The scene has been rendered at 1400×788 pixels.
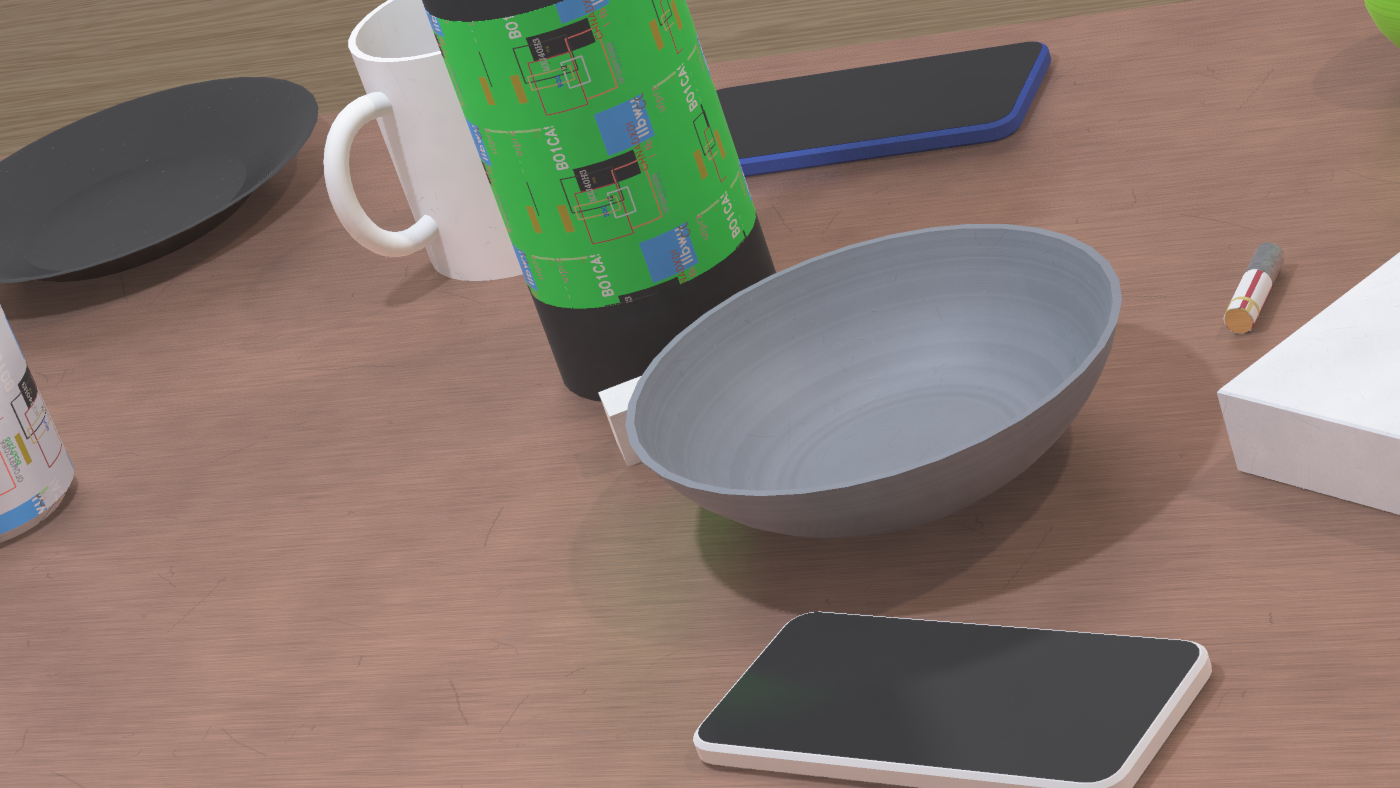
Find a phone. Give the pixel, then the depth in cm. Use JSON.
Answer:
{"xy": [954, 704], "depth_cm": 102.0}

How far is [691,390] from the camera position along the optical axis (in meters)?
1.192

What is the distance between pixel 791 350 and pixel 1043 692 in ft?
0.773

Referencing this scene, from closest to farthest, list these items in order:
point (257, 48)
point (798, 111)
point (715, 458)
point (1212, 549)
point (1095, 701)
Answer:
1. point (1095, 701)
2. point (1212, 549)
3. point (715, 458)
4. point (798, 111)
5. point (257, 48)

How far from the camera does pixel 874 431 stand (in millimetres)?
1186

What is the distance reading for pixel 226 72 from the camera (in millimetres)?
4327

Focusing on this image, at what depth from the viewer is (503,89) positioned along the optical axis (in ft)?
3.985

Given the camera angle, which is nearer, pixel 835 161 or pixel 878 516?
pixel 878 516

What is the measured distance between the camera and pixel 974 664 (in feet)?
3.398

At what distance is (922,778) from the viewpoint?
3.277 feet

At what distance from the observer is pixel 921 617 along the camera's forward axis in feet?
3.553

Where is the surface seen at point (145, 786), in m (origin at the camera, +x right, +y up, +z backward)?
(-0.180, -0.127, -1.137)

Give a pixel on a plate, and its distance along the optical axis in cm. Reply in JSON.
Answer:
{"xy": [145, 176], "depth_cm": 160.5}

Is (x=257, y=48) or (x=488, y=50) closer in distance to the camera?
(x=488, y=50)

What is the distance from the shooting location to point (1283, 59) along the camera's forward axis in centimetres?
135.3

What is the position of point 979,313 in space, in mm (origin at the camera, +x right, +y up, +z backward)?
(96, 28, -1202)

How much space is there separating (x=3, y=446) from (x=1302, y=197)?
0.486 meters

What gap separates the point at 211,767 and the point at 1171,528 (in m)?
0.318

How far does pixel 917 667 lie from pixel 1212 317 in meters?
0.213
